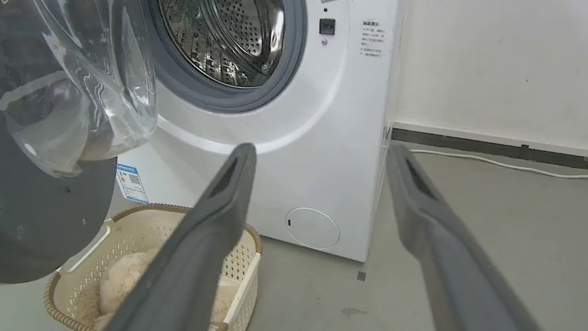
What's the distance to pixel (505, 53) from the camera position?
0.836 metres
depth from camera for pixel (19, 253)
0.286 metres
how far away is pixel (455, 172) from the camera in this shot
0.961 metres
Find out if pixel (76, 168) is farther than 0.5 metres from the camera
No
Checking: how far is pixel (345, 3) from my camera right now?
0.423 metres
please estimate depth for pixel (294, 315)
0.633 metres
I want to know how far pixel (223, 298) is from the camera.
0.583 metres
